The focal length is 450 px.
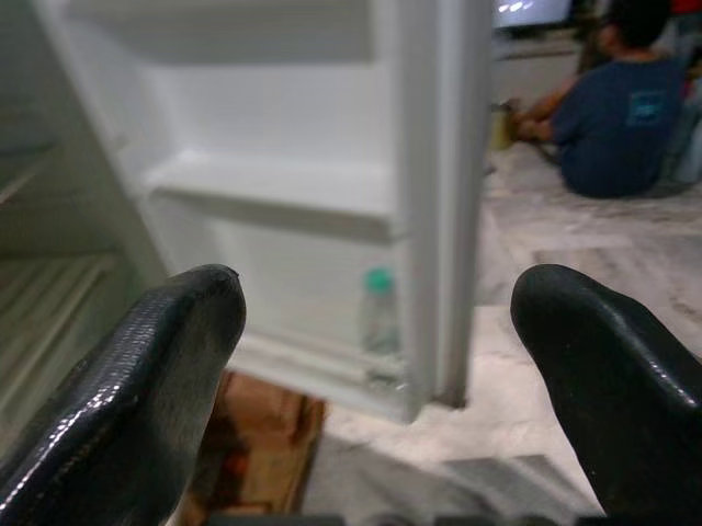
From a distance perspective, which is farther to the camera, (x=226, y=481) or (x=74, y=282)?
(x=226, y=481)

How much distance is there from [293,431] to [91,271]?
48.5 cm

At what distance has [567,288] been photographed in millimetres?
87

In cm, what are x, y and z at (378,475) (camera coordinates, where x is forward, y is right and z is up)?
(86.9, 4.8, -41.5)

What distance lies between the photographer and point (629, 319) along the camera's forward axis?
7.3cm

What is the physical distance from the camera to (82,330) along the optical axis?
23.49 inches

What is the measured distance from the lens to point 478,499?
82.6 centimetres

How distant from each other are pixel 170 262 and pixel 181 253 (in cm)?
2.5

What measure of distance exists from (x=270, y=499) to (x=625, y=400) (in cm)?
89.9

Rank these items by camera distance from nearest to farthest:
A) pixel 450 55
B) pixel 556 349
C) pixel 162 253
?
pixel 556 349
pixel 450 55
pixel 162 253

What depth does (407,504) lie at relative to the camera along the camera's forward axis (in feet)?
2.71

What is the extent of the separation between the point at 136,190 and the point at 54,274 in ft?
0.78

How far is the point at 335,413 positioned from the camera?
3.186ft

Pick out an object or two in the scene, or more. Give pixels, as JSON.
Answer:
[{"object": "green cap", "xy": [378, 279]}]

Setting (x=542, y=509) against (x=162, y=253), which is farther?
(x=542, y=509)

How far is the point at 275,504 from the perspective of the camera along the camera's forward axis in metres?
0.82

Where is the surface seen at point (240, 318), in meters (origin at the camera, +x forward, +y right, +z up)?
(0.106, -0.027, -0.013)

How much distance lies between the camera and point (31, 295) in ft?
1.96
